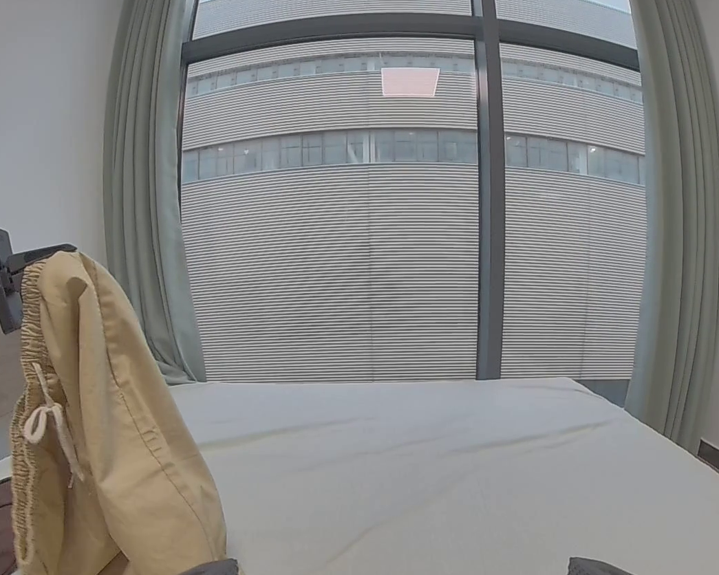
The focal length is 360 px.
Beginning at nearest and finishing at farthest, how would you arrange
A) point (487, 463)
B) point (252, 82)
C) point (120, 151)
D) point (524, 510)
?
1. point (524, 510)
2. point (487, 463)
3. point (120, 151)
4. point (252, 82)

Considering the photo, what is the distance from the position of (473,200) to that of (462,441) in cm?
109.6

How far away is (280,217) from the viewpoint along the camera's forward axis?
1590mm

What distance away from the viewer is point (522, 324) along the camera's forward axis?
4.605 feet

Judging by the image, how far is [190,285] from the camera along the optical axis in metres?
1.529

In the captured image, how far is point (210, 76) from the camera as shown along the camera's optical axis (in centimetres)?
163.4

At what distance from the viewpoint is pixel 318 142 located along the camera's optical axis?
158.3 cm

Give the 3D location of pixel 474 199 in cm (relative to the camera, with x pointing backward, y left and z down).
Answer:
(-154.4, -49.1, -40.2)

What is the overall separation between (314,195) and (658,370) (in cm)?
165.8

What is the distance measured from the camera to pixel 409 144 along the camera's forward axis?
1561mm

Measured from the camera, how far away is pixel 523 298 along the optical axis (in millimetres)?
1408

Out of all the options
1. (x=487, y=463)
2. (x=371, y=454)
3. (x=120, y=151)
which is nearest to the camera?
(x=487, y=463)

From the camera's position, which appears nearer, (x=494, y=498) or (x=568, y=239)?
(x=494, y=498)

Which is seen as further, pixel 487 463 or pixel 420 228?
pixel 420 228

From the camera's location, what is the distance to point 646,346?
1210 mm

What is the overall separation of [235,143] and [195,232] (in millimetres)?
434

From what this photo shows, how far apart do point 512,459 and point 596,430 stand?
33.4 cm

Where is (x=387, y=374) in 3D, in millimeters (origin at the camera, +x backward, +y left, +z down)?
(-1550, -123, 382)

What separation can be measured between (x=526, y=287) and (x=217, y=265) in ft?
4.419

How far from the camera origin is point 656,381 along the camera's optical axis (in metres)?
1.169

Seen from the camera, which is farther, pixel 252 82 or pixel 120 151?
pixel 252 82

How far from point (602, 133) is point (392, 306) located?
1.250 m

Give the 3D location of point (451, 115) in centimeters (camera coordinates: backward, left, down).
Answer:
(-155.2, -38.5, -78.4)
